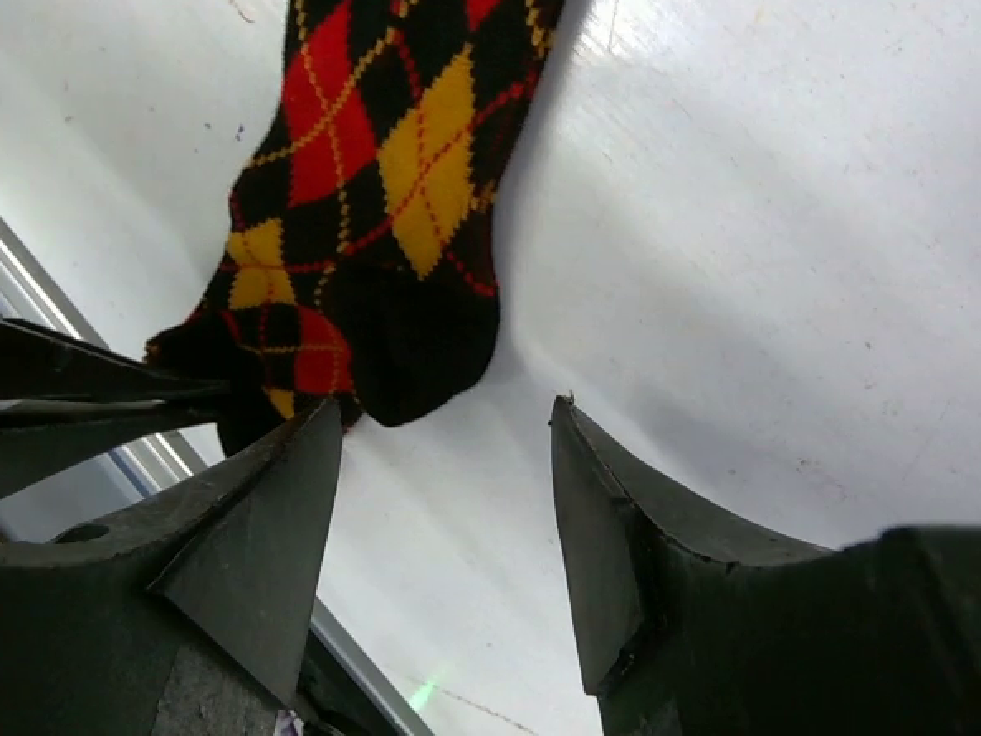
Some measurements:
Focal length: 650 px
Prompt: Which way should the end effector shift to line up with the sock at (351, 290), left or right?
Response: Left

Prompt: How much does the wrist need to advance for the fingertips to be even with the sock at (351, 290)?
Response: 5.1 centimeters

